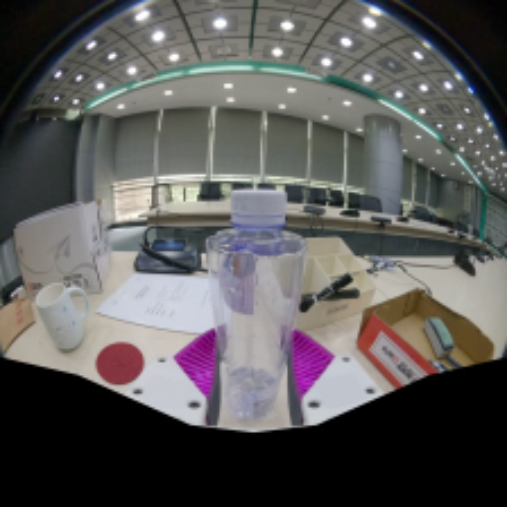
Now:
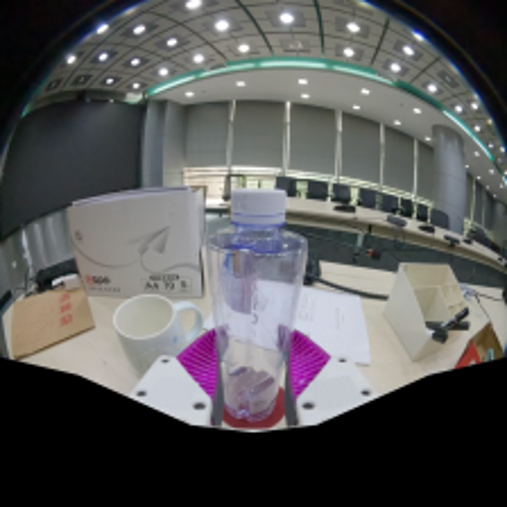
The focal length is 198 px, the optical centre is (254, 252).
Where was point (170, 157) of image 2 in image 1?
[101, 172]
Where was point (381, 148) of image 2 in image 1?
[308, 143]
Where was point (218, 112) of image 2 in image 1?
[146, 122]
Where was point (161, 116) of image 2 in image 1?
[94, 131]
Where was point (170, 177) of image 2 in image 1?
[101, 193]
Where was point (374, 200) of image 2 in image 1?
[301, 195]
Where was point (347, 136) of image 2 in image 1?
[272, 136]
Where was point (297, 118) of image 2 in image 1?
[223, 123]
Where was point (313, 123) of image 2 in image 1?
[238, 126]
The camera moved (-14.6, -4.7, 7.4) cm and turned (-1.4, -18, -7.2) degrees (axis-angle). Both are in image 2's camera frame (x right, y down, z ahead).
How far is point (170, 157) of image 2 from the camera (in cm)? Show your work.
In image 1: (101, 172)
Lens distortion: too large to triangulate
Depth by eye ≈ 407.3 cm
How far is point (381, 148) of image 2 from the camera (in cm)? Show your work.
In image 1: (308, 143)
Lens distortion: too large to triangulate
Depth by eye ≈ 402.3 cm
